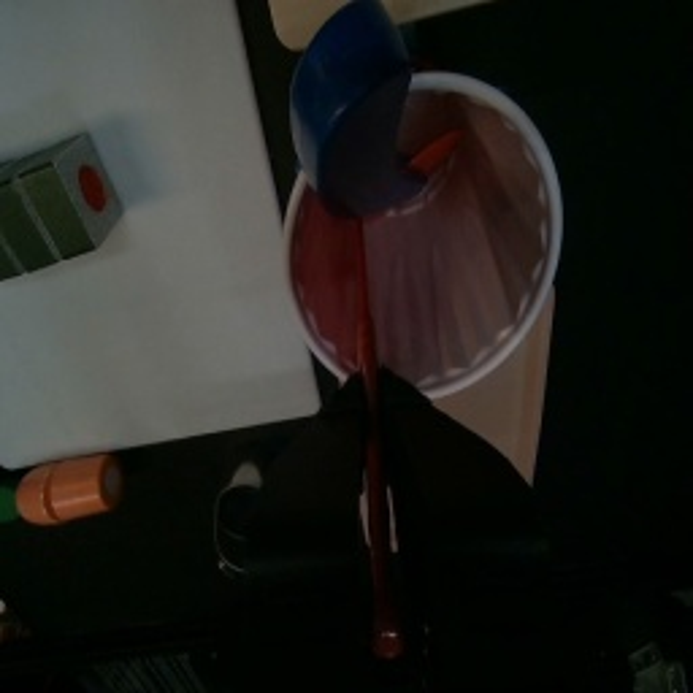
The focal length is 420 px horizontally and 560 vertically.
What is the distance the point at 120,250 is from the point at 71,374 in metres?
0.100

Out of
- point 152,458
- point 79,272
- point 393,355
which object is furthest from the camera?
point 152,458

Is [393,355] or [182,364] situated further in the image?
[182,364]

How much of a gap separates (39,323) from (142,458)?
112 mm

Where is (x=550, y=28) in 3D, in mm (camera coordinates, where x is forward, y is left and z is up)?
(215, -104, 123)

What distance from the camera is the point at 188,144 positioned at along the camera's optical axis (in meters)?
0.236

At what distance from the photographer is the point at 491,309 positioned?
0.185 metres

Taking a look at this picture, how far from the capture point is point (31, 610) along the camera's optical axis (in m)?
0.477

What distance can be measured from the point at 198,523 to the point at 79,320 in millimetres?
179

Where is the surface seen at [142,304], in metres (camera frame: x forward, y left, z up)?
(0.283, 0.139, 0.022)

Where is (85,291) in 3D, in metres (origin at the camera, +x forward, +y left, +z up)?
(0.279, 0.176, 0.028)

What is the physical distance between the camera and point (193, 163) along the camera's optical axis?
240 millimetres

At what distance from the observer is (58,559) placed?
428 millimetres

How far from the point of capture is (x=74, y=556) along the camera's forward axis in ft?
1.395

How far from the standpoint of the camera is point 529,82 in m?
0.227

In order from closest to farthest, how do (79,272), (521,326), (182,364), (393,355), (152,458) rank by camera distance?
1. (521,326)
2. (393,355)
3. (79,272)
4. (182,364)
5. (152,458)

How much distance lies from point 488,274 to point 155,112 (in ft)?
0.610

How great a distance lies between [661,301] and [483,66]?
0.190 m

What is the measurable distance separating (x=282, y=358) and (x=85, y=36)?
17.6 cm

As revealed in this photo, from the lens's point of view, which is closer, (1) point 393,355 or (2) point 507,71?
(1) point 393,355

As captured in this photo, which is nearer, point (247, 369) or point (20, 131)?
point (20, 131)

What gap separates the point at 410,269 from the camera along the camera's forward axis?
22.2cm

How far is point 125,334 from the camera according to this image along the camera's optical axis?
11.59 inches
